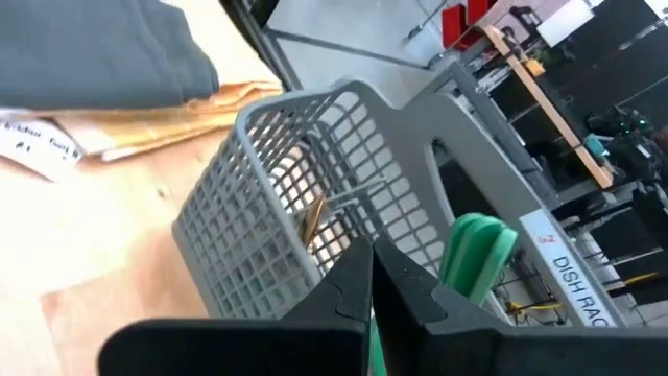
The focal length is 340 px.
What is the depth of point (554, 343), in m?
0.03
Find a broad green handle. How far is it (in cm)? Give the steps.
Position in the image: (475, 256)
Edges: (450, 240), (501, 270)
Size in the image = sqrt((501 - 450)**2 + (270 - 240)**2) = 59 px
Real size ~ 2.4 cm
Depth = focal length * real size / size in the image = 340 * 2.4 / 59 = 13.8 cm
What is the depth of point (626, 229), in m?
2.42
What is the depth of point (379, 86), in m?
2.64
